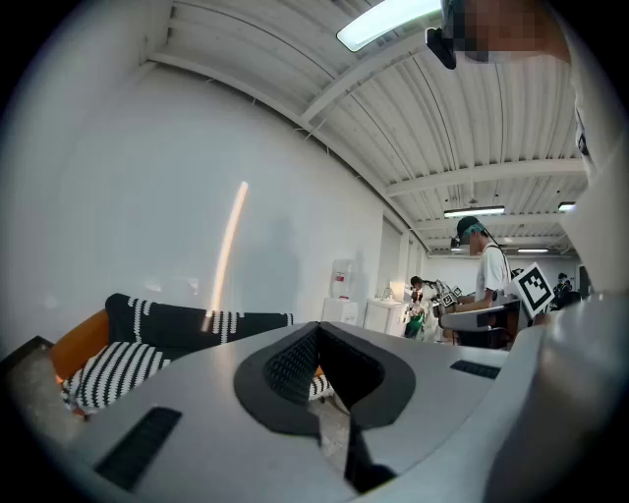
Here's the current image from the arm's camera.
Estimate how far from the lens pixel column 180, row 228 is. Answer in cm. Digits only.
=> 84.7
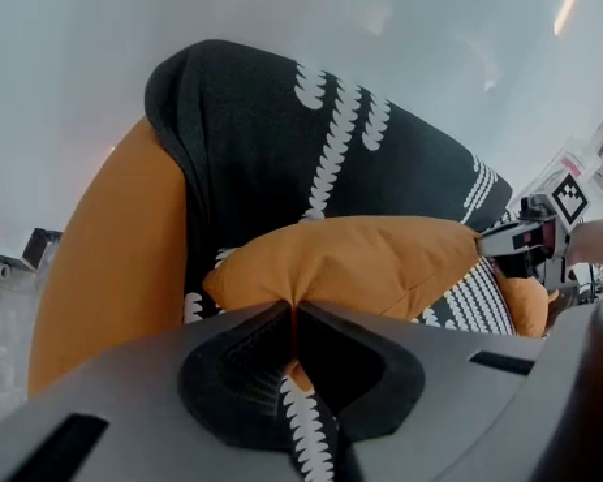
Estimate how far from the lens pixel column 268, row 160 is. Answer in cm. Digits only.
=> 25.8
